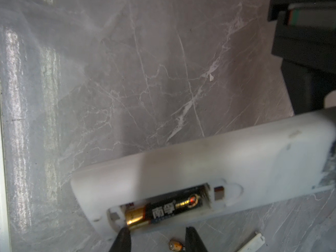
> Is the gripper more to the left than the white battery cover at (247, 250) is?
yes
> Looking down the gripper's axis, how far ahead of the tips is the white battery cover at (247, 250)?
9.6 cm
> Is the white remote control at (228, 159) at a distance of less than 4 cm from the tips of the gripper fingers?
no
> wrist view, fingers at the white battery cover at (247, 250), up or down?
down
